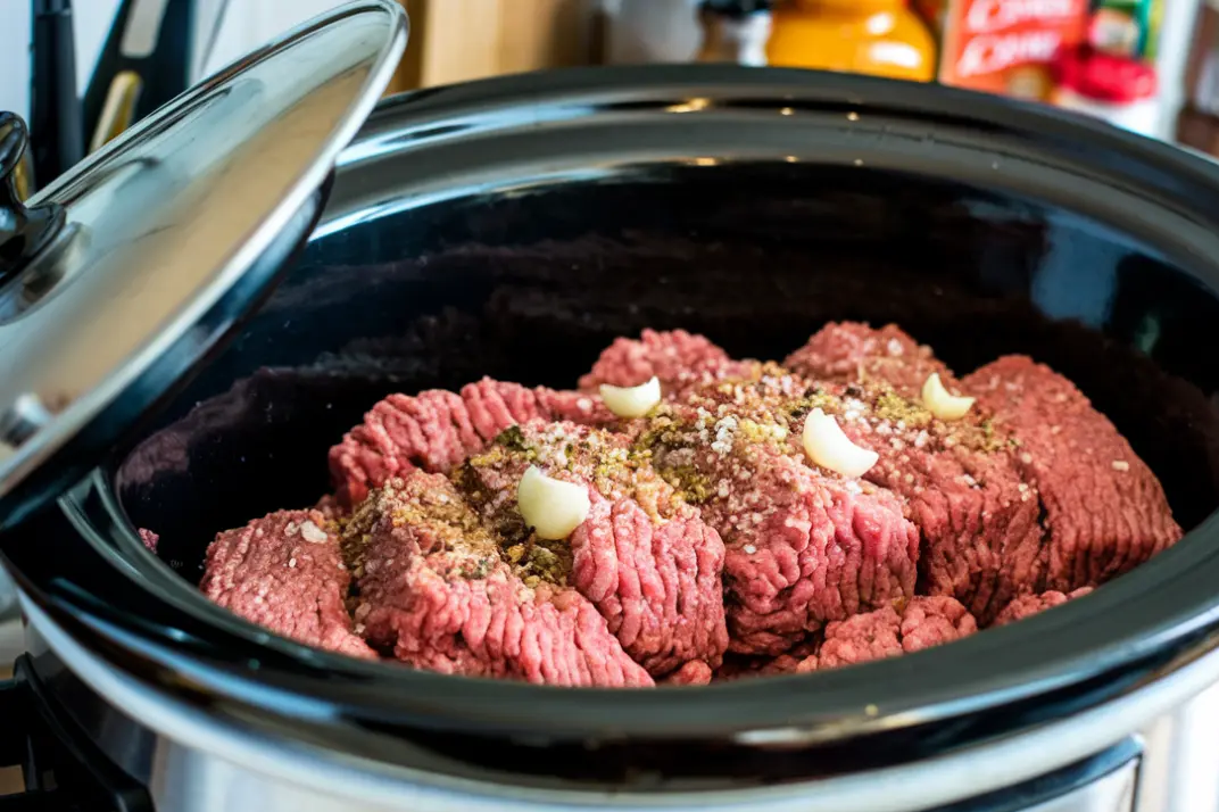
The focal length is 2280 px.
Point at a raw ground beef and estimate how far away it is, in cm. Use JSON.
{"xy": [704, 518], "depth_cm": 62.3}
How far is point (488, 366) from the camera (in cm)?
71.2
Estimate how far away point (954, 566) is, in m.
0.635
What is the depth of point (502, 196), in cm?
69.4
